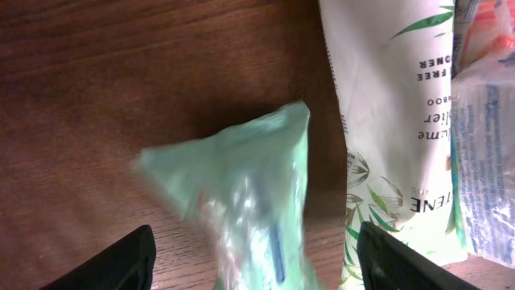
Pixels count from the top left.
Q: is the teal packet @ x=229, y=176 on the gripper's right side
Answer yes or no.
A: no
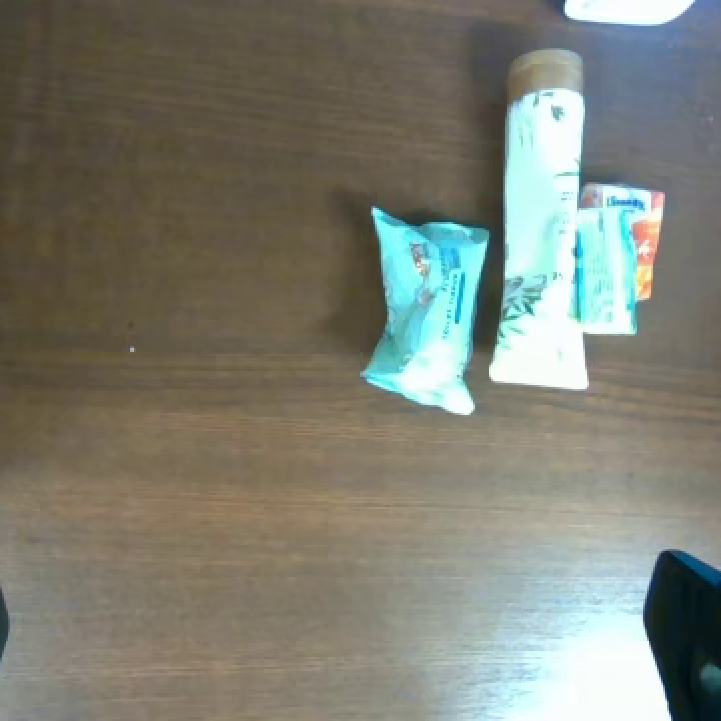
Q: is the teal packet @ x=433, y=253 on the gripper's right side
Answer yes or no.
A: yes
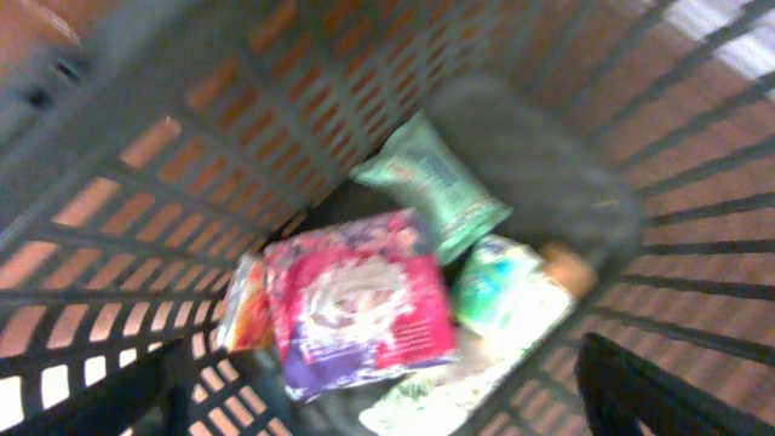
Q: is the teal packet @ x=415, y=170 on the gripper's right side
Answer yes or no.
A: yes
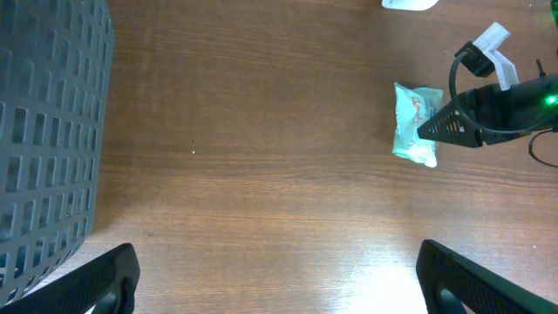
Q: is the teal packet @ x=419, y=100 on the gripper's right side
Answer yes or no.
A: yes
